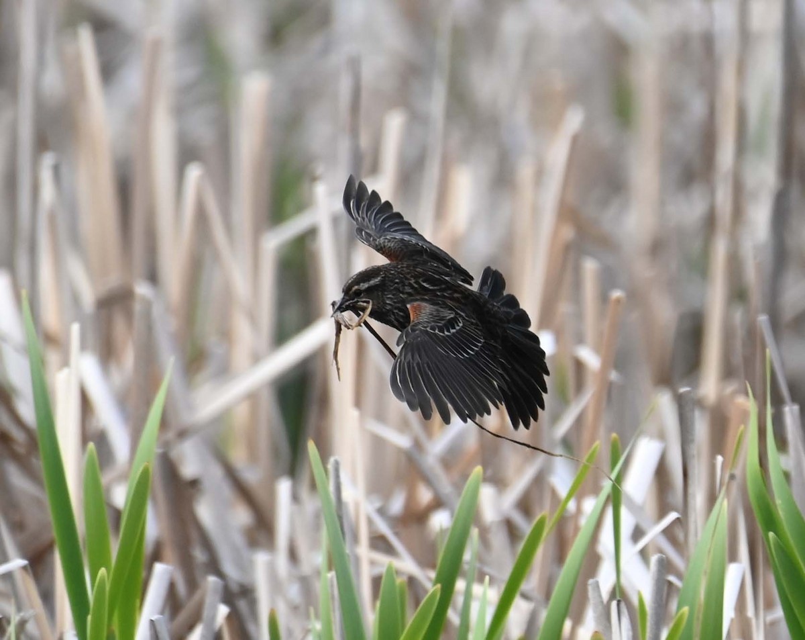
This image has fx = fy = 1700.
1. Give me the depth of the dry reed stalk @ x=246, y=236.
1.74 m
